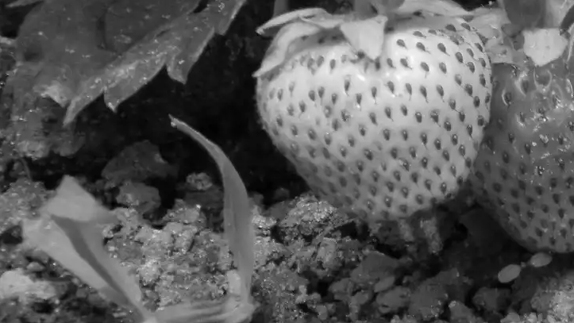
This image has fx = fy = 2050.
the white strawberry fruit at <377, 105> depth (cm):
30
